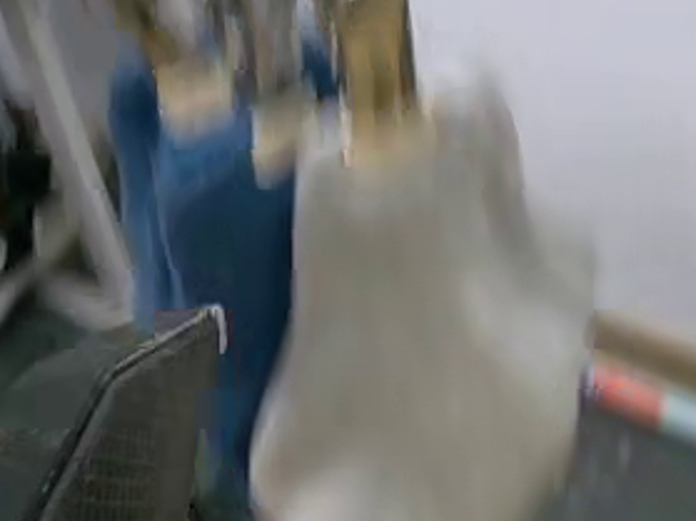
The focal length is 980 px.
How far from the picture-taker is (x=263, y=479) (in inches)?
11.68

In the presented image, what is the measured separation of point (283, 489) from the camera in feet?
0.97

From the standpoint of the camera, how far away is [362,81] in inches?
9.59

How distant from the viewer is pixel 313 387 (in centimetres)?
28.6

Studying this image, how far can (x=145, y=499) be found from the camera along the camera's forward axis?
0.279 feet

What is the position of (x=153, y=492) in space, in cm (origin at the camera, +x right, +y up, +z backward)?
(-1.6, -2.0, -8.7)

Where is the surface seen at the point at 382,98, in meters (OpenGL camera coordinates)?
(0.009, 0.041, -0.247)

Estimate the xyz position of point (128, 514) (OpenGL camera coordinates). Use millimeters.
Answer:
(-17, -20, -81)

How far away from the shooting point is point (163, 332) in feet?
0.31

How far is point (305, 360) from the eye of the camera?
28.3cm

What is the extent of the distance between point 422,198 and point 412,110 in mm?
24

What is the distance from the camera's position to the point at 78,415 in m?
0.08

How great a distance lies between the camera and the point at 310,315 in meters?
0.28

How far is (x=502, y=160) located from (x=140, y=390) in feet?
0.67
